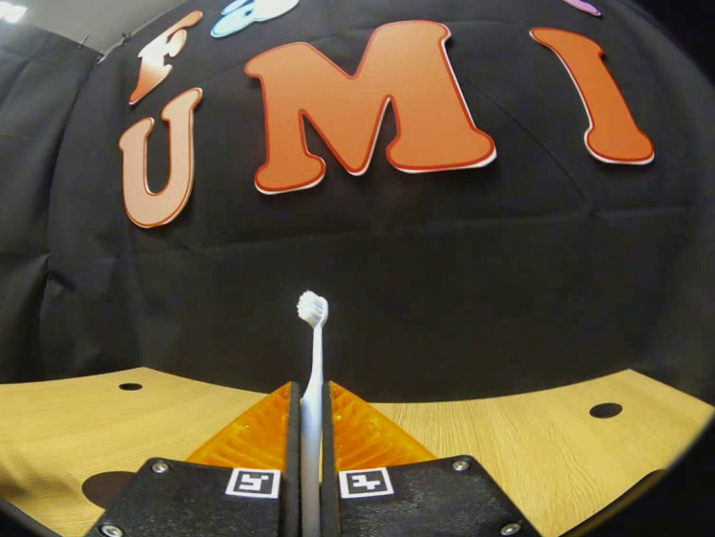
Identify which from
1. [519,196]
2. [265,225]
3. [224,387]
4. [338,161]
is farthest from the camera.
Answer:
[224,387]

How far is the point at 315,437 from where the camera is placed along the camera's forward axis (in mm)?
101

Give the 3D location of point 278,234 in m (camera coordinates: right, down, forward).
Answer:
(-0.115, -0.056, 0.436)

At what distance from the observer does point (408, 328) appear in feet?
1.326

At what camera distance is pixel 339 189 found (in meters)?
0.404

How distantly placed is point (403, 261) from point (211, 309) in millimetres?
335

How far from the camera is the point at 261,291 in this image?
1.495 ft

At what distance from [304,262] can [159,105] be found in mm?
520

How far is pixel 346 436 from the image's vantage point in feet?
0.317

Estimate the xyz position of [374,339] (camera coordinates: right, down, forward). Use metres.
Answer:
(0.026, 0.111, 0.417)

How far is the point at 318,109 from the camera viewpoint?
387 millimetres

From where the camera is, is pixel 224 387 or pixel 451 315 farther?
pixel 224 387

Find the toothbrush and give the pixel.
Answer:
[314, 335]

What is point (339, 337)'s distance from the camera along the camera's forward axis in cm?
42.9

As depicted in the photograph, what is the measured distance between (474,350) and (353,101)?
0.418 meters

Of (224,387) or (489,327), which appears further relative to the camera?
(224,387)

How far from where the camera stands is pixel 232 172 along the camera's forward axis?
44.0 centimetres

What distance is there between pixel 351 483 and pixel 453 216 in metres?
0.361
